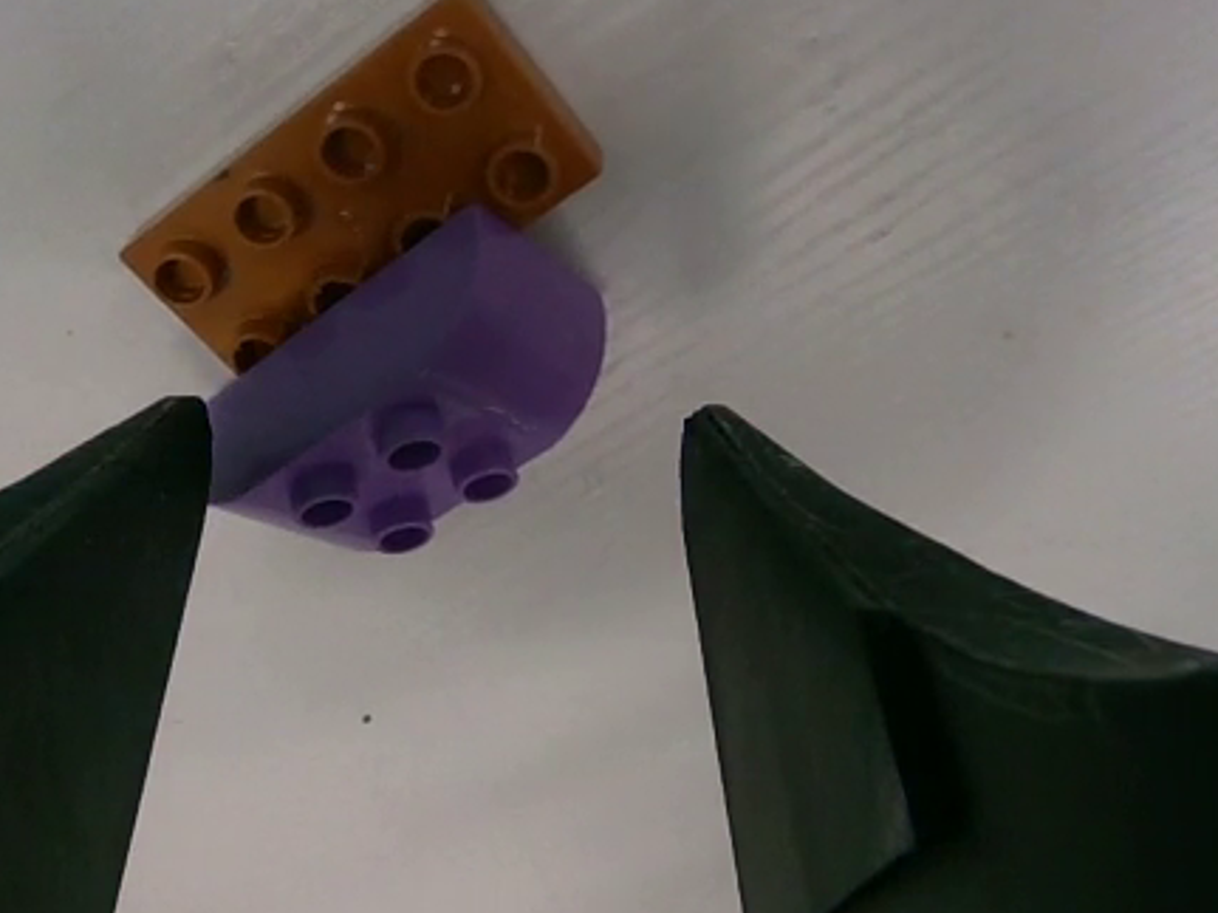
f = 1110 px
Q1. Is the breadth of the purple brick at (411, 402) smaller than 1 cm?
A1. No

